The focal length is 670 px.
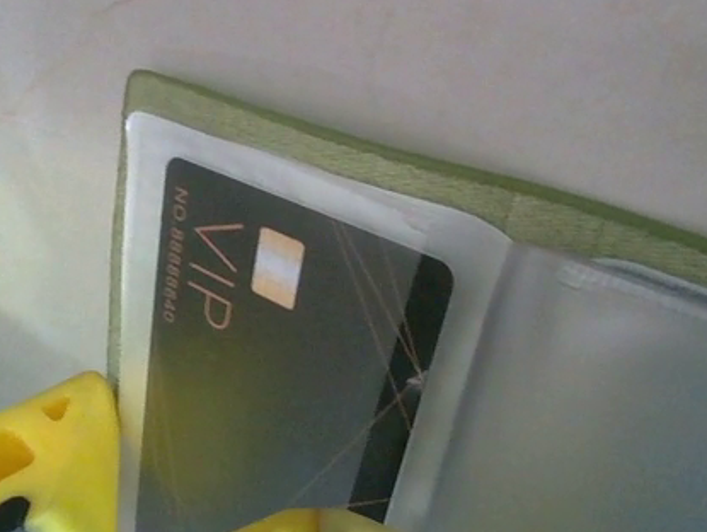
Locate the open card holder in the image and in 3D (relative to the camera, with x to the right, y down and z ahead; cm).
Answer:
[329,176], at (-0.4, -1.4, 10.8)

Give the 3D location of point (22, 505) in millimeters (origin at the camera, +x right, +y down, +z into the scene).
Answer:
(-53, 38, 101)

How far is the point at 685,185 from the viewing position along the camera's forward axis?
8.3cm

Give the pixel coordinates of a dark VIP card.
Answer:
(280, 374)

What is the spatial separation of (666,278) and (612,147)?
18 mm

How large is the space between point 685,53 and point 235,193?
0.230 ft

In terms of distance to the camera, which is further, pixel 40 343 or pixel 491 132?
pixel 40 343

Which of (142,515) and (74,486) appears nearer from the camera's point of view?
(74,486)

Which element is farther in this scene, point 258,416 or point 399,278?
point 258,416

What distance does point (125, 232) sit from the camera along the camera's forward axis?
137 millimetres

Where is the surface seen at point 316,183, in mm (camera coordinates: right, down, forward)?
(-6, -13, 110)

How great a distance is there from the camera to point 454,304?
10.0 cm

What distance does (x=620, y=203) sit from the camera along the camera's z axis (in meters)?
0.09

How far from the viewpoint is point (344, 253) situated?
10.8 cm

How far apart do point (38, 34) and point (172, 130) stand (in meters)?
0.04

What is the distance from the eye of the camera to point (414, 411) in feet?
0.35

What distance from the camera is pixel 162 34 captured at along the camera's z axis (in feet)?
0.40

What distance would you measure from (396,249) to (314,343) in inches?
0.91

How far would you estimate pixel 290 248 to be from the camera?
4.45 inches
